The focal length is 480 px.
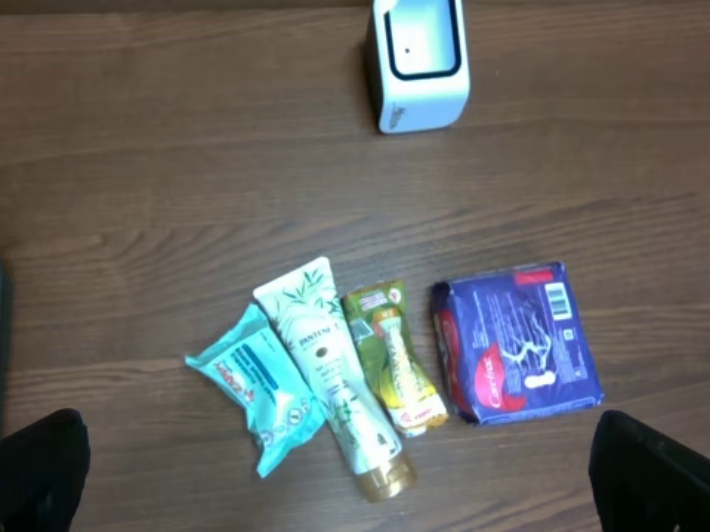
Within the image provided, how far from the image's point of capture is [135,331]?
0.433 m

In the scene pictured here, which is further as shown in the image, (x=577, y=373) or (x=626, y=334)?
(x=626, y=334)

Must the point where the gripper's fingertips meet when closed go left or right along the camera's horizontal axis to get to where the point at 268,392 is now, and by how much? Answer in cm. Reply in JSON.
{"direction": "left", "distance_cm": 6.8}

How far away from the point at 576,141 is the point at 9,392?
0.624 m

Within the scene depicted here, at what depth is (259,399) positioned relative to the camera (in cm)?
40.6

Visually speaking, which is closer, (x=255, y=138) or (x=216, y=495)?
(x=216, y=495)

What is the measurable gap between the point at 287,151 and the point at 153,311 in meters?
0.209

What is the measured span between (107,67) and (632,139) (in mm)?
586

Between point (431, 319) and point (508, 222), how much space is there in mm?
136

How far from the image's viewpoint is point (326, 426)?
0.437m

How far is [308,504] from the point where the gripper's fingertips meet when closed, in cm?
37.1

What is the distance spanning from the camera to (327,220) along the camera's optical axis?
0.486 m

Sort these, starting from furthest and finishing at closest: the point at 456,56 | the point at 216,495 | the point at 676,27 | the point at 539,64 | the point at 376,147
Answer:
the point at 676,27, the point at 539,64, the point at 376,147, the point at 456,56, the point at 216,495

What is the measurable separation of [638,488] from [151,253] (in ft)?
1.474

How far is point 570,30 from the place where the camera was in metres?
0.586

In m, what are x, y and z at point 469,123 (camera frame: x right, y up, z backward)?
(0.125, 0.157, -0.536)

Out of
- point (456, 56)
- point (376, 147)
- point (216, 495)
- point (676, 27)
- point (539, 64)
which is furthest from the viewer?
point (676, 27)

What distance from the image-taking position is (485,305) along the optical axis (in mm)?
428

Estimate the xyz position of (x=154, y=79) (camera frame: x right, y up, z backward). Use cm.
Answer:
(-21.3, 19.8, -49.7)

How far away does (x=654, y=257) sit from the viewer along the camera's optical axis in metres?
0.527

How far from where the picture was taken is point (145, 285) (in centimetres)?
44.4

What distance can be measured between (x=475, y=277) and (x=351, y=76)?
262 millimetres

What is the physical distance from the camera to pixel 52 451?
8.1 cm

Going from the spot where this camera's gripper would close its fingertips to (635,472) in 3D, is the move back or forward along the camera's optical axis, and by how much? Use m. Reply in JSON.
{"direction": "back", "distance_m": 0.018}

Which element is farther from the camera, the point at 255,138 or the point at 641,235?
the point at 641,235

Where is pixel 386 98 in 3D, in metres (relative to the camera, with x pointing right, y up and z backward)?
(0.030, 0.162, -0.467)

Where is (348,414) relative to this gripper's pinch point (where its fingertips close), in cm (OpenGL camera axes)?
(0.0, -8.9, -30.2)
